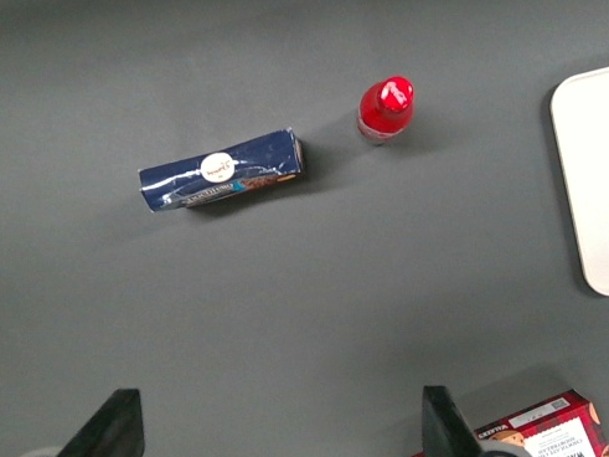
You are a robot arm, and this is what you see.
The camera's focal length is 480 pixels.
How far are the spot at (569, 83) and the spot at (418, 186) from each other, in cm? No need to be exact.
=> 20
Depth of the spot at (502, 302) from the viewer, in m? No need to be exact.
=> 0.56
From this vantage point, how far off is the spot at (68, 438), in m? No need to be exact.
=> 0.60
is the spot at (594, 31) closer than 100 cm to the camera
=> Yes
